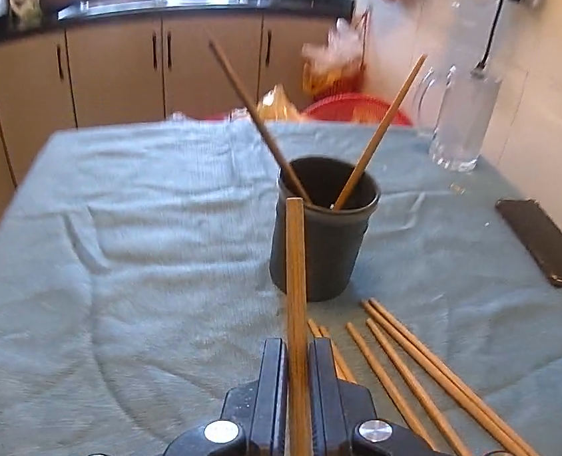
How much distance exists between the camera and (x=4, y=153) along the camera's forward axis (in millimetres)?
1430

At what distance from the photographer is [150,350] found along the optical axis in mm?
294

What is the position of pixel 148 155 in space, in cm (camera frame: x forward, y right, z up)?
(53.3, -18.1, 10.0)

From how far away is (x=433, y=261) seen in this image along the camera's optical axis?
0.408 metres

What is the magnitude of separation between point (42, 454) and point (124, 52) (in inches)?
56.36

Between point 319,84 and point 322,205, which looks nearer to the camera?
point 322,205

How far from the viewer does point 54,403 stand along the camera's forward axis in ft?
0.800

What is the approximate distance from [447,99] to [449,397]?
17.42 inches

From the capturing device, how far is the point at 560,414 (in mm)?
259

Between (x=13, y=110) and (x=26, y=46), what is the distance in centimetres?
27.3

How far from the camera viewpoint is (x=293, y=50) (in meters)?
1.453

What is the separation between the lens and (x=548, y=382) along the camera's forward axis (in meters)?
0.287

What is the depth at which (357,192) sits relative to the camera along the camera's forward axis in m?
0.338

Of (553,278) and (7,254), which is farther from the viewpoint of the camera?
(553,278)

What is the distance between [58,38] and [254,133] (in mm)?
1143

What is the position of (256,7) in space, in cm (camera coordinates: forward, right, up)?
(132.8, -9.7, 79.8)

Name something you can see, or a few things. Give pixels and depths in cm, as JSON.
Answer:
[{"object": "dark utensil holder", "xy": [325, 238], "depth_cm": 30.7}, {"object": "blue-green cloth", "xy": [142, 234], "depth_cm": 40.1}]

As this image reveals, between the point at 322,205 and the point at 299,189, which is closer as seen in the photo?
the point at 299,189
